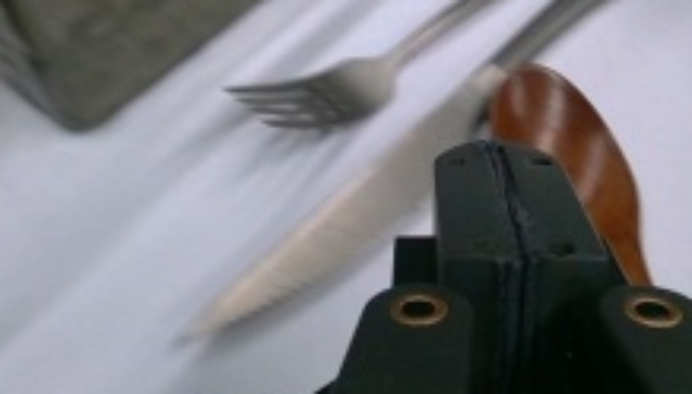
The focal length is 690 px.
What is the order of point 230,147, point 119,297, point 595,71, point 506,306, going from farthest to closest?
point 595,71 → point 230,147 → point 119,297 → point 506,306

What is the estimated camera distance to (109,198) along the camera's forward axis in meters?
0.206

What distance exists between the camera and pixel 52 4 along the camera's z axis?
0.583ft

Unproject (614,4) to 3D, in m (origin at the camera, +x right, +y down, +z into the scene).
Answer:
(0.107, -0.076, 0.259)

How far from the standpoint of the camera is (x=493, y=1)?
0.839 ft

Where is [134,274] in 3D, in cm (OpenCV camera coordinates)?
(-5.5, 2.0, 19.4)

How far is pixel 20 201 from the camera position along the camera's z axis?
20.5 centimetres

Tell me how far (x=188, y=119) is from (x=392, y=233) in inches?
2.91

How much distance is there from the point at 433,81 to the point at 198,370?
0.119m

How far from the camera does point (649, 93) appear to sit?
236mm

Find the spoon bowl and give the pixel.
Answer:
[576,157]

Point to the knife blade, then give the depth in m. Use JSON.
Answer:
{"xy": [395, 195], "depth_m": 0.207}

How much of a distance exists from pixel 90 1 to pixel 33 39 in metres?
0.017

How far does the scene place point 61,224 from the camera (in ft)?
0.661

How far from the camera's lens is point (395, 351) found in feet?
0.214

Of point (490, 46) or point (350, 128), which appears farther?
point (490, 46)

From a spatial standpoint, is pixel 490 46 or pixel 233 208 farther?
pixel 490 46

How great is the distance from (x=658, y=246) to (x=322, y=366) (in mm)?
108

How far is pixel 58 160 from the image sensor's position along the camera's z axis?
212 millimetres
